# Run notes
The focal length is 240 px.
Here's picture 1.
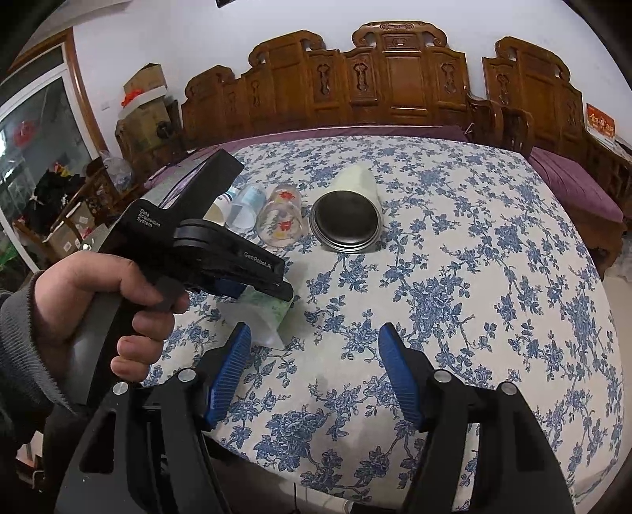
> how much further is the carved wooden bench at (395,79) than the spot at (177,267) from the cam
roughly 818 millimeters
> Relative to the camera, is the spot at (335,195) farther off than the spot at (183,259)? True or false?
true
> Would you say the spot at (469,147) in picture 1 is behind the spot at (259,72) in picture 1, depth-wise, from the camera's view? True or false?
false
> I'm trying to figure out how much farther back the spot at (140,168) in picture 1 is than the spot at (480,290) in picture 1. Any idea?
roughly 1193 millimeters
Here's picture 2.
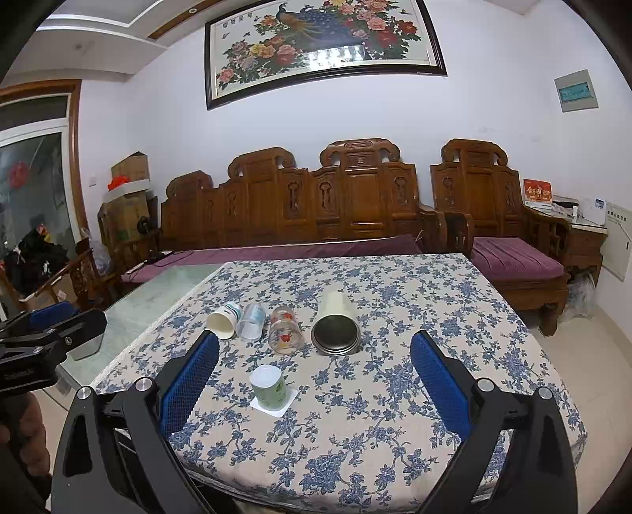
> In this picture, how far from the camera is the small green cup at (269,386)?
roughly 310 millimeters
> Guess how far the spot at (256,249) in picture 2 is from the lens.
roughly 1587 millimeters
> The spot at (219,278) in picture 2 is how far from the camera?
roughly 850 millimeters
